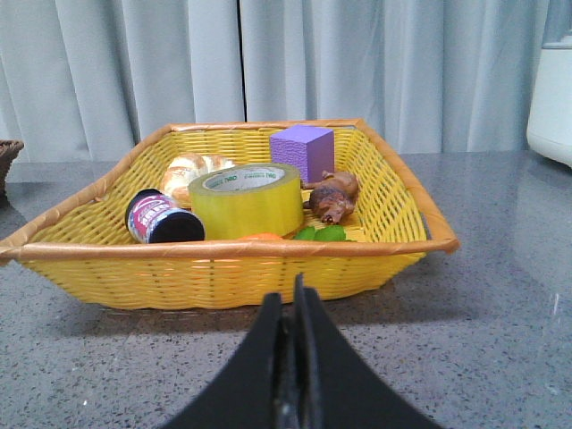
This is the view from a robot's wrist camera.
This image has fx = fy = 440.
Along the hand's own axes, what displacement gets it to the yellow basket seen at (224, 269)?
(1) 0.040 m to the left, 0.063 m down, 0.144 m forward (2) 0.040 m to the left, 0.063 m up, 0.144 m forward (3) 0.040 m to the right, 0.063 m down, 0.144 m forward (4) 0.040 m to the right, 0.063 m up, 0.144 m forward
1
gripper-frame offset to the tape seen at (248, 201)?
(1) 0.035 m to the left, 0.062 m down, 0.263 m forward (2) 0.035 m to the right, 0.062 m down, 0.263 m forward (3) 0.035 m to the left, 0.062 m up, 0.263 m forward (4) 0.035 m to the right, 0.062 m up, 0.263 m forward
1
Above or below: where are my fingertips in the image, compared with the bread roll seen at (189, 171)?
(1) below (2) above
1
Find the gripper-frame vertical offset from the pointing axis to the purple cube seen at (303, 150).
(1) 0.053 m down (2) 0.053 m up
1
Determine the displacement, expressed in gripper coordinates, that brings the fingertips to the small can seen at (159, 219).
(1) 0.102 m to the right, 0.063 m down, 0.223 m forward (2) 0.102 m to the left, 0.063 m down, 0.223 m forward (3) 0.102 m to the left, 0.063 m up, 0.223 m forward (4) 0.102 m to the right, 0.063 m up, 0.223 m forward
2
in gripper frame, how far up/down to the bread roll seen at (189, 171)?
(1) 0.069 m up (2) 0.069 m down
2
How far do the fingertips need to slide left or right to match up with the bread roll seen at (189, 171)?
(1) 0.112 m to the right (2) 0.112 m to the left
2
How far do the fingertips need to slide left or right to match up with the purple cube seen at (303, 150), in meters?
0.018 m to the right.
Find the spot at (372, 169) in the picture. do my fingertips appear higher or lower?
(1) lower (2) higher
1
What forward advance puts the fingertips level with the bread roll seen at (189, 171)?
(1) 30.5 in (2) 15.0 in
2
